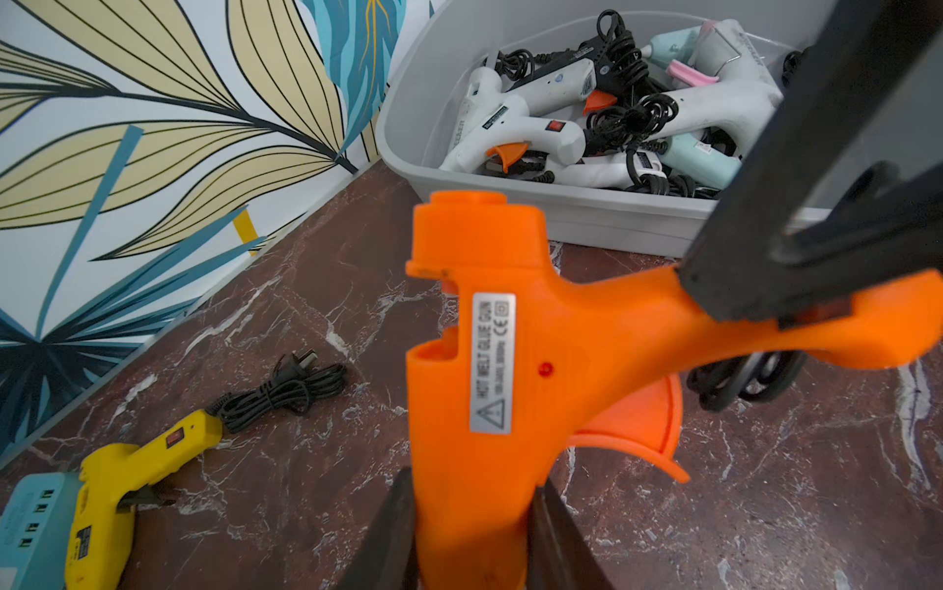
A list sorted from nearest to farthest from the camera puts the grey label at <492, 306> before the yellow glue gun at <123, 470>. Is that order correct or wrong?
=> Correct.
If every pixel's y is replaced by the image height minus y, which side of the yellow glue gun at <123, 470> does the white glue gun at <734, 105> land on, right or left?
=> Right.
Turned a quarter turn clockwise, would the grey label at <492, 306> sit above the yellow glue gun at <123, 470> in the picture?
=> No.
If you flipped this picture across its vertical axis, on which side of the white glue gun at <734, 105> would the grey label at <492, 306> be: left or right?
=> Right.
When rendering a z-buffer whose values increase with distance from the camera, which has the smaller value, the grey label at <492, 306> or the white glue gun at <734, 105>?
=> The grey label.
